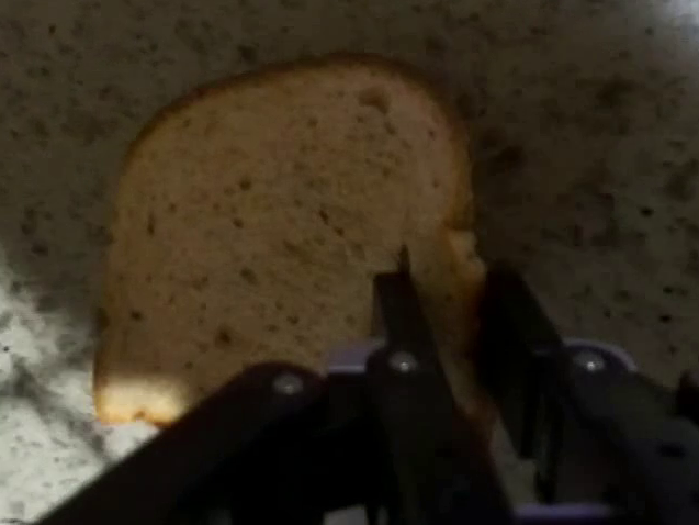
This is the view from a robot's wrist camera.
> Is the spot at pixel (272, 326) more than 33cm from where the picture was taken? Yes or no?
no
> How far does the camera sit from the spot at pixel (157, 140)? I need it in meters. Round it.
0.18
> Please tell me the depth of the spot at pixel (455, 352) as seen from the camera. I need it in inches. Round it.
6
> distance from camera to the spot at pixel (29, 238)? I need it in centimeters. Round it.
26
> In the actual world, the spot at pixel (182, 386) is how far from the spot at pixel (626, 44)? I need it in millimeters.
131
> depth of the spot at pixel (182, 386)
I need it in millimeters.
179
